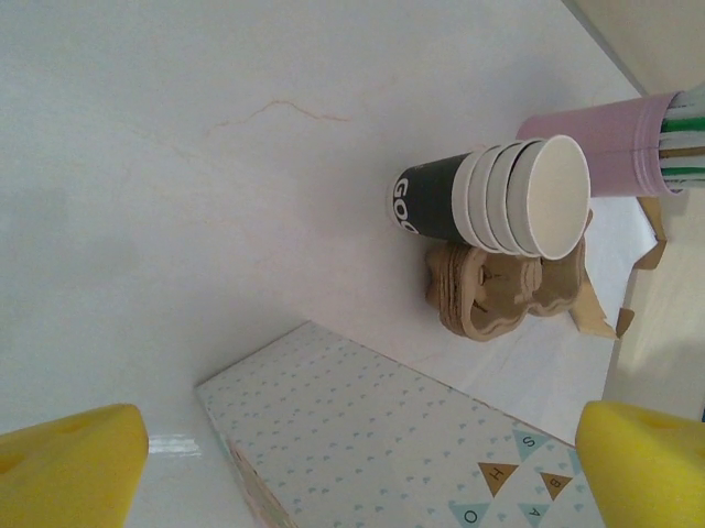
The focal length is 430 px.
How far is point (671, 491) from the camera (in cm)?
6.7
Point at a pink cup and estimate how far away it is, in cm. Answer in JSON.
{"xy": [615, 134], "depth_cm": 43.1}
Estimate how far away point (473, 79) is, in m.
0.470
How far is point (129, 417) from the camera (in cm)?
8.9
